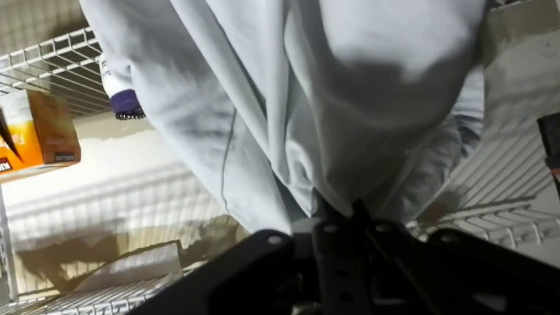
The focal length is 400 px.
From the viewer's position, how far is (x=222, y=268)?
10.6 cm

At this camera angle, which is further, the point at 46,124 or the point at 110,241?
the point at 110,241

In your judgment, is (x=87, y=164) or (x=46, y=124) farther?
(x=87, y=164)

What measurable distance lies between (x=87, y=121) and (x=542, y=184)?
0.891 metres

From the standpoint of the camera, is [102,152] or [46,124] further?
[102,152]

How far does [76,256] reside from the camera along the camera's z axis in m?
0.870

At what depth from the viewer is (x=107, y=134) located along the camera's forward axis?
33.28 inches

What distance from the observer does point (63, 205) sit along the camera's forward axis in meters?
0.868

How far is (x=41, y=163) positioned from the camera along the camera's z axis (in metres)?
0.636

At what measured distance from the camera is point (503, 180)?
733mm

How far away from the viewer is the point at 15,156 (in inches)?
24.98

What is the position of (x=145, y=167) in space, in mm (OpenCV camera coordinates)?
(-283, 21, 835)

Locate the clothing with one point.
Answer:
(250, 70)

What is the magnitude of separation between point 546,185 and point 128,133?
799 mm

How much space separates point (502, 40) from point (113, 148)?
2.553 feet

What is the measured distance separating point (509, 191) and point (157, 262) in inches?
27.04

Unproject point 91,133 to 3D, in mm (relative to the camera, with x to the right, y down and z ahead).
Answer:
(-406, -52, 850)

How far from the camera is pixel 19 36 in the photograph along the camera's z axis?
3.119 ft
